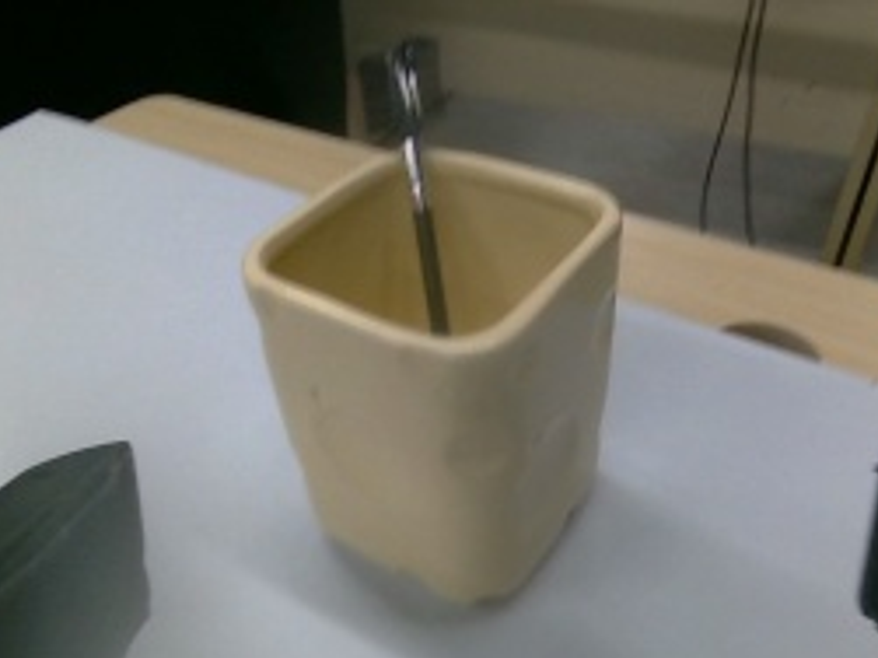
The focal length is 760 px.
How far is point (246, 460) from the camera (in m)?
0.297
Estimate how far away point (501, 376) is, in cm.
17.1
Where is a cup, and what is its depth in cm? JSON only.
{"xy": [442, 425], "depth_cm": 17.9}
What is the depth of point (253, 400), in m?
0.321
